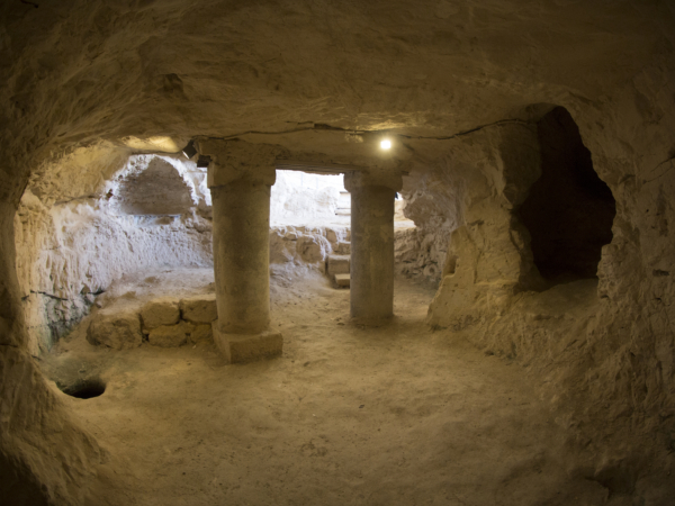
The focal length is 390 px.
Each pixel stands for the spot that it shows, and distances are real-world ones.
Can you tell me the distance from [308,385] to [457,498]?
203 cm

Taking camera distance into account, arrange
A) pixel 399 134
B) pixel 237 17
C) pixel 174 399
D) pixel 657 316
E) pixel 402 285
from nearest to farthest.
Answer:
pixel 237 17 < pixel 657 316 < pixel 174 399 < pixel 399 134 < pixel 402 285

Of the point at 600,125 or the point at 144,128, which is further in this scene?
the point at 144,128

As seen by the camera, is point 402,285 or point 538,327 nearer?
point 538,327

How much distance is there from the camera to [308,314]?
6851 millimetres

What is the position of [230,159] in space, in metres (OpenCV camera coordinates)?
(-1.33, -1.16, 4.81)

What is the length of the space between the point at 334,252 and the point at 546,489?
7.55m

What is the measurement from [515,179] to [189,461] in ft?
14.8

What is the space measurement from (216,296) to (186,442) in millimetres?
2340

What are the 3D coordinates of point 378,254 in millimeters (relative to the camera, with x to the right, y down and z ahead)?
(634, 27, 6114)

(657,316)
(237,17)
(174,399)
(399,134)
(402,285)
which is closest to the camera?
(237,17)

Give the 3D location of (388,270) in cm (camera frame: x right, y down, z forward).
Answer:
(80, 28, 621)

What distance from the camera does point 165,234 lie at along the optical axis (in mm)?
8543

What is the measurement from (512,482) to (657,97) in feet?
9.15

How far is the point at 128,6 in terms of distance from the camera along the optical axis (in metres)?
1.99

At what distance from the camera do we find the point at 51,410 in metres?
2.44

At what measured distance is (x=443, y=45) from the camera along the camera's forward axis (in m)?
2.71

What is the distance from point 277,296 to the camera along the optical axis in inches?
306

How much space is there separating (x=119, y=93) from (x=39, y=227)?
11.4 feet

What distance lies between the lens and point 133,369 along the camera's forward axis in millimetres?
4783

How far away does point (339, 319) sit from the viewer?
6478mm

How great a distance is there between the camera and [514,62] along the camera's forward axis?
2.88m

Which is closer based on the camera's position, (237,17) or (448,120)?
(237,17)
